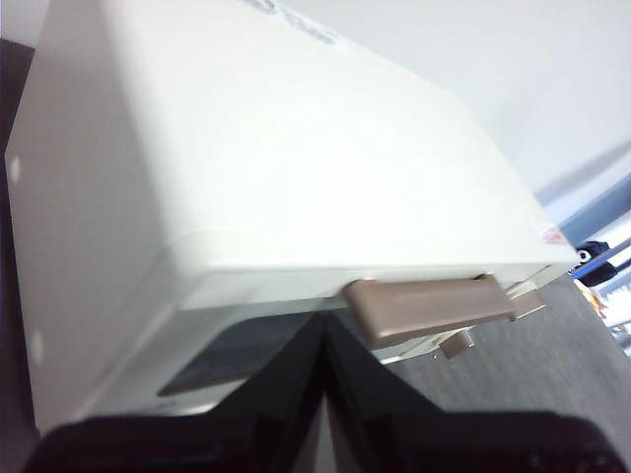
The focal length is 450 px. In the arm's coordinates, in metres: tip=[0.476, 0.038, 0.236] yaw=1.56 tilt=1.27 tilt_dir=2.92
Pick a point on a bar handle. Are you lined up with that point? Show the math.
Bar handle: at (429, 308)
Spot straight below the gripper: (306, 363)
Error right in the picture ~ 0.075 m
Error up in the picture ~ 0.063 m
Picture right, in the arm's axes = (cos(yaw), sin(yaw)) = (cos(1.56), sin(1.56)) = (0.011, 1.000)
Picture up, in the arm's axes = (-sin(yaw), cos(yaw)) = (-1.000, 0.011)
Move = error right * picture right + error up * picture up = 0.075 * (0.011, 1.000) + 0.063 * (-1.000, 0.011) = (-0.062, 0.076) m
New position = tip + move = (0.476, 0.038) + (-0.062, 0.076) = (0.414, 0.114) m
Length of the move = sqrt((-0.062)**2 + 0.076**2) = 0.098 m
Lined up (within 0.02 m)? 0.098 >= 0.02, so no
